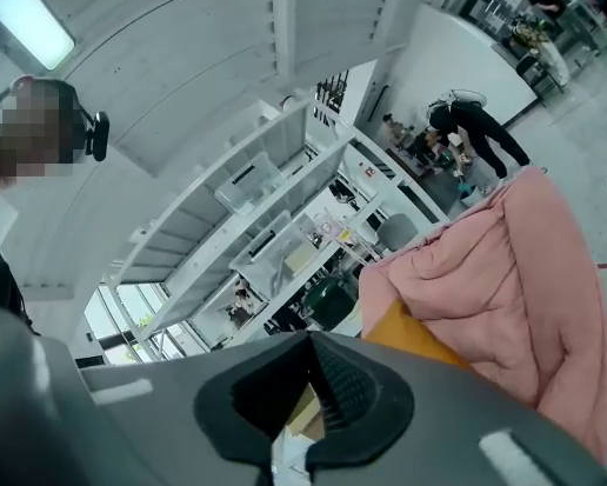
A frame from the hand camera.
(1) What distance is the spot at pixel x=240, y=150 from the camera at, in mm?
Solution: about 1020 mm
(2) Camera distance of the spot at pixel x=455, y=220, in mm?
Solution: about 365 mm
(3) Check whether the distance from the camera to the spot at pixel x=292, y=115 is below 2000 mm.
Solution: yes
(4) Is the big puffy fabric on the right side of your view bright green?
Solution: No, it's pink.
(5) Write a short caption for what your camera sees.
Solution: A tilted view from a gripper shows puffy pink fabric near white shelving in a busy indoor space.
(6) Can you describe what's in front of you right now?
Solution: I see my dark gripper at the bottom, puffy pink fabric on the right, white metal shelves with clear bins in the middle, and a person in dark trousers bending over in the background.
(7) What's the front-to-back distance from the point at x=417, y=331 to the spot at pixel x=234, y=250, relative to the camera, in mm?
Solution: about 716 mm
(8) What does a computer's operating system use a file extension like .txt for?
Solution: To tell what type of file it is.
